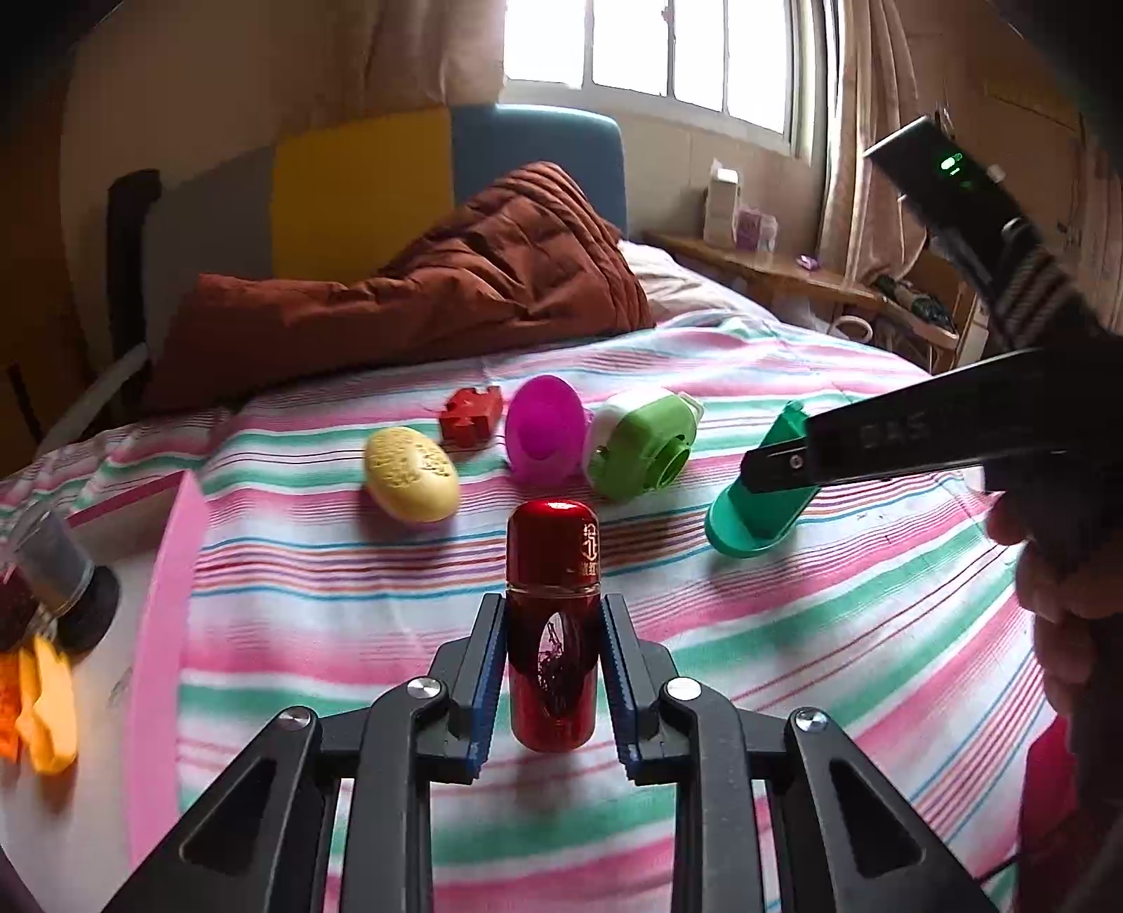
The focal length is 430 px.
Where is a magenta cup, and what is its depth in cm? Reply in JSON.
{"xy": [542, 437], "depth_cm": 21.4}
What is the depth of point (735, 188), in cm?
78.3
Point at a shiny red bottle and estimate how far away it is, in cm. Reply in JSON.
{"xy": [554, 541], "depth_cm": 10.4}
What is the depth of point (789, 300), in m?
0.817
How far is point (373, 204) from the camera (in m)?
0.632
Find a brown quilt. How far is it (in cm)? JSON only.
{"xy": [420, 296], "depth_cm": 29.7}
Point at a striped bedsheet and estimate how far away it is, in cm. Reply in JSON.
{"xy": [807, 631], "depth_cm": 15.2}
